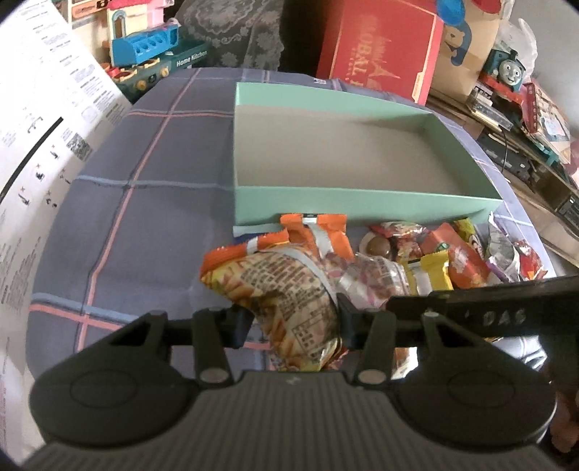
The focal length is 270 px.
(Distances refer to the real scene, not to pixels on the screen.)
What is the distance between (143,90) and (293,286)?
760mm

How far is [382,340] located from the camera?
0.252ft

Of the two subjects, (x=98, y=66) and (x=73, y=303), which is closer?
(x=73, y=303)

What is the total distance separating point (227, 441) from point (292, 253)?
0.101 metres

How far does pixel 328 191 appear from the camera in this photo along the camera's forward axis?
0.816 feet

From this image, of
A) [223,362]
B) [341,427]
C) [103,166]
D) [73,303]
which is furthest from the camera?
[103,166]

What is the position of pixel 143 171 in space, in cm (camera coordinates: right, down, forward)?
(-18.7, -7.7, 29.5)

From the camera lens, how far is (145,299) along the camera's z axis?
0.204 meters

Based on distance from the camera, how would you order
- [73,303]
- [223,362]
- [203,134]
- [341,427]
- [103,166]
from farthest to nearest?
[203,134] > [103,166] > [73,303] > [223,362] > [341,427]

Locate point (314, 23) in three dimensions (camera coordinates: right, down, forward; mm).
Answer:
(78, -733, 732)

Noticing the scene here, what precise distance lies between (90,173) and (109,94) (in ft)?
1.020

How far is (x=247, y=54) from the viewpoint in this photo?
886 millimetres

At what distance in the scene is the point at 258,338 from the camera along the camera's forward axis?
0.204 m

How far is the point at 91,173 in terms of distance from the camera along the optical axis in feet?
0.903

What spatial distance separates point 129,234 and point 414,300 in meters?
0.259

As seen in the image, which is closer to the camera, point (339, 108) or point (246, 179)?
point (246, 179)

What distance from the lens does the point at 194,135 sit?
1.163 ft

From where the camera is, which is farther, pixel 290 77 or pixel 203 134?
pixel 290 77

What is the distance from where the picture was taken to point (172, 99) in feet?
1.362

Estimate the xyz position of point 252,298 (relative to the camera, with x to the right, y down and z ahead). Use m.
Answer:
(-0.018, 0.029, 0.117)

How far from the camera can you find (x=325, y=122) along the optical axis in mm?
421

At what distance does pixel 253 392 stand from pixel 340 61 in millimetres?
796

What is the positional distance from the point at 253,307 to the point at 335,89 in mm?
566
